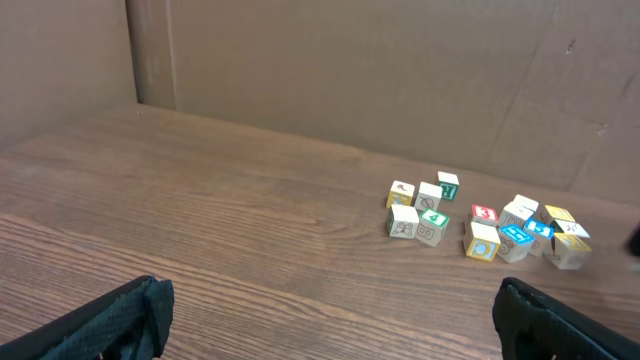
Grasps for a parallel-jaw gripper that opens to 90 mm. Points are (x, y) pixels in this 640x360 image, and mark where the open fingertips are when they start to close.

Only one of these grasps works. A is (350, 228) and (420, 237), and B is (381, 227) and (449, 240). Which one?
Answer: B

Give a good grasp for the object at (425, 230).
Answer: [[379, 222], [449, 240]]

